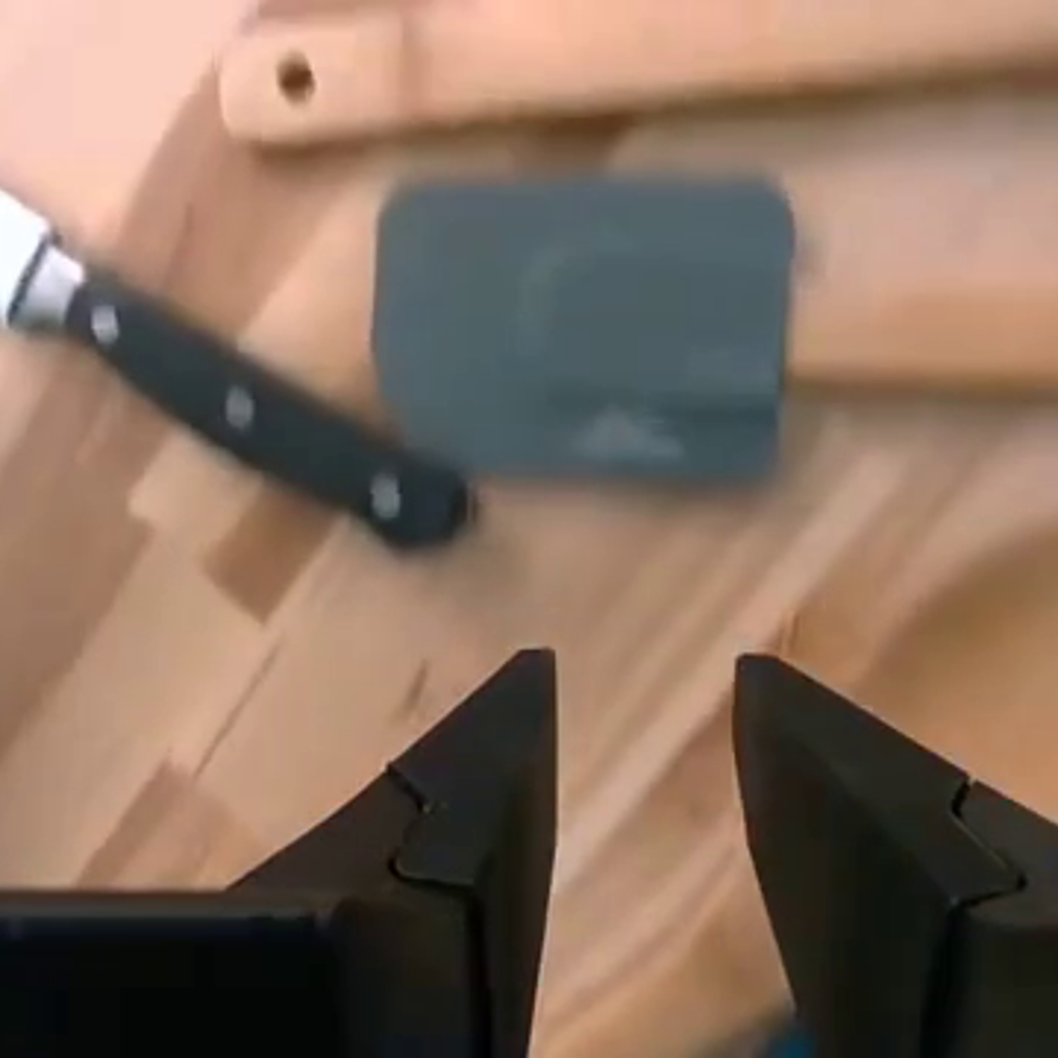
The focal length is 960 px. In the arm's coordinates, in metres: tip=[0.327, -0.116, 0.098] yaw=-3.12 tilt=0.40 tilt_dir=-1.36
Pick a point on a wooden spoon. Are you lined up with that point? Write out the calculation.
Wooden spoon: at (404, 69)
Going straight down, the gripper lands at: (635, 647)
Offset right in the picture ≈ -0.047 m
Offset up in the picture ≈ 0.119 m
Picture right, in the arm's axes = (cos(yaw), sin(yaw)) = (cos(-3.12), sin(-3.12)) = (-1.000, -0.022)
Picture up, in the arm's axes = (-sin(yaw), cos(yaw)) = (0.022, -1.000)
Move = offset right × picture right + offset up × picture up = -0.047 × (-1.000, -0.022) + 0.119 × (0.022, -1.000) = (0.050, -0.118) m
Target = tip + move = (0.327, -0.116) + (0.050, -0.118) = (0.377, -0.234) m
Distance to move = √(0.050² + (-0.118)²) = 0.128 m
Lined up (within 0.02 m)? 0.128 ≥ 0.02, so no
